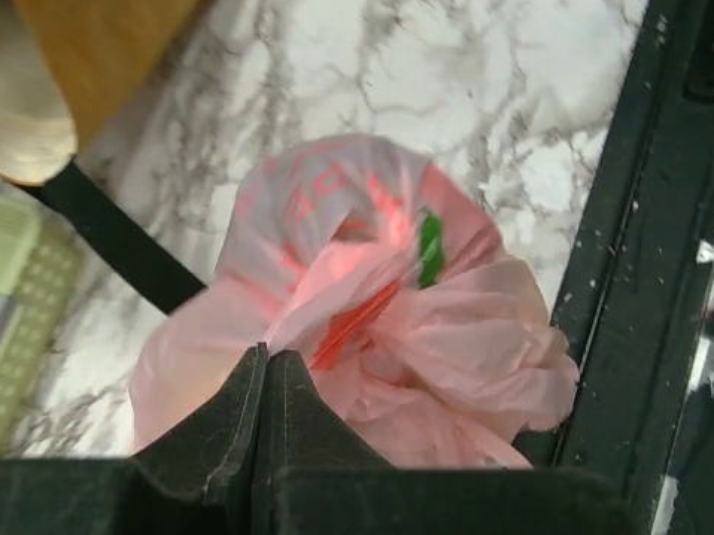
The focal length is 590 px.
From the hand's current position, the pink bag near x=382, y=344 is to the right.
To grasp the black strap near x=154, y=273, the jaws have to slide left.
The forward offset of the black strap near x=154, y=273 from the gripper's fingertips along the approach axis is 210 millimetres.
